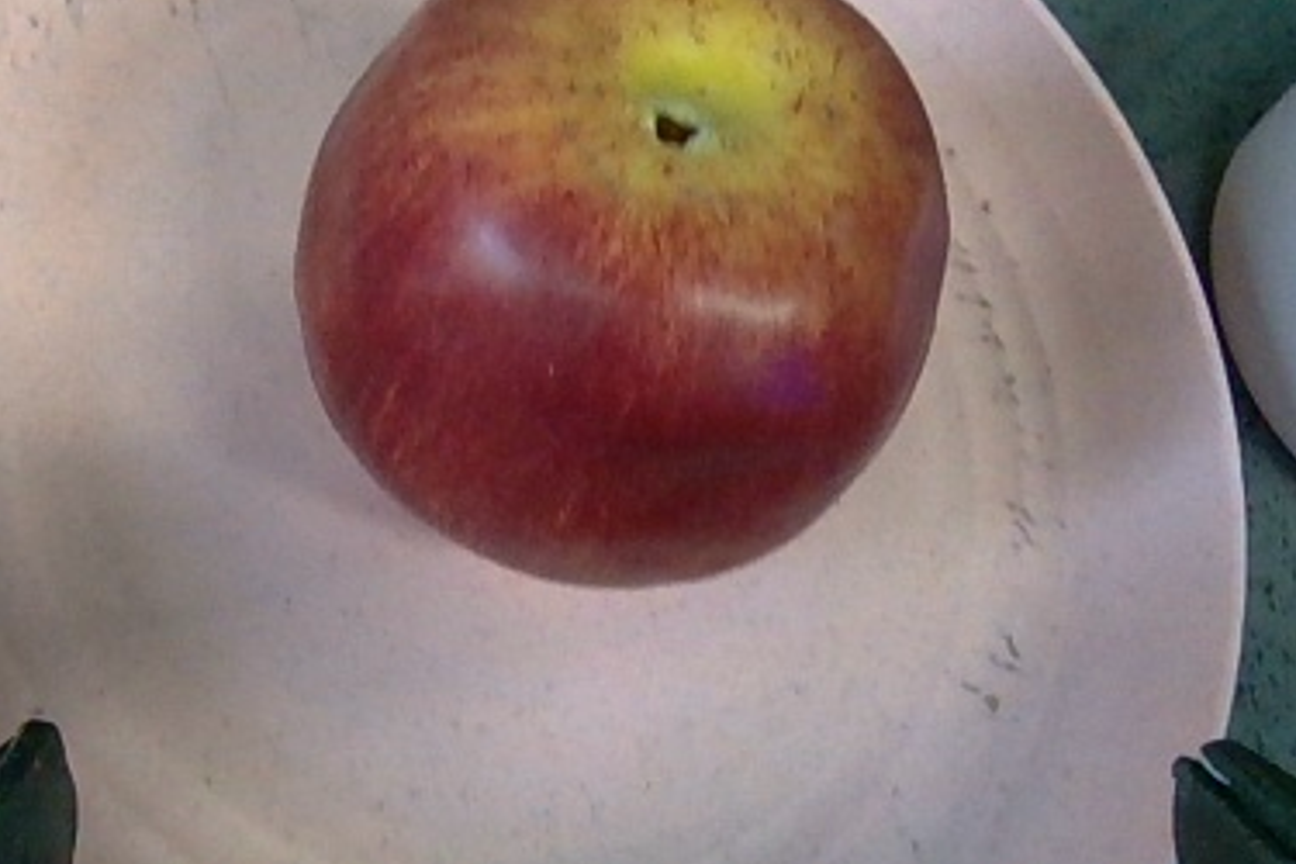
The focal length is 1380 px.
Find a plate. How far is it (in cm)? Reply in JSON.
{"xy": [12, 340], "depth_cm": 19.1}
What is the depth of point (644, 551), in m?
0.163
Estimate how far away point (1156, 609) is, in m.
0.212
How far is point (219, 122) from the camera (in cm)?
21.1
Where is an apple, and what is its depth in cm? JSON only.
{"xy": [613, 250], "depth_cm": 14.2}
